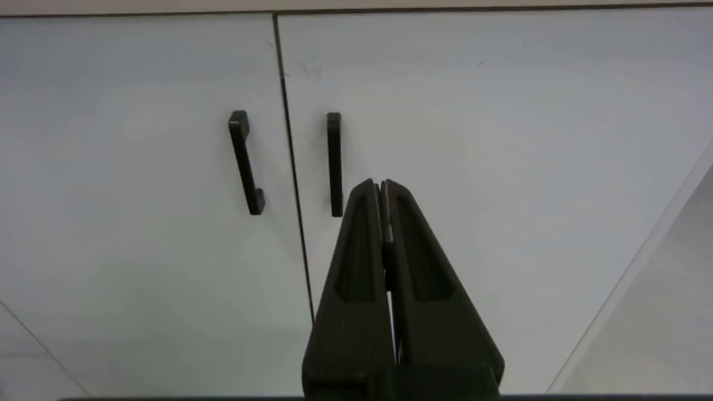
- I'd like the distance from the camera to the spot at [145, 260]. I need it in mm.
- 425 millimetres
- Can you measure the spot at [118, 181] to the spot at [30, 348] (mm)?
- 429 millimetres
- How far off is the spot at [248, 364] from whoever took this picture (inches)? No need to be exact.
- 22 inches
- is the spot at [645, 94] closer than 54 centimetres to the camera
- yes
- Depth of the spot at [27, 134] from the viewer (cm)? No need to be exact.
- 32 centimetres
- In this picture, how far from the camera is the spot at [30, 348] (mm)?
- 566 millimetres
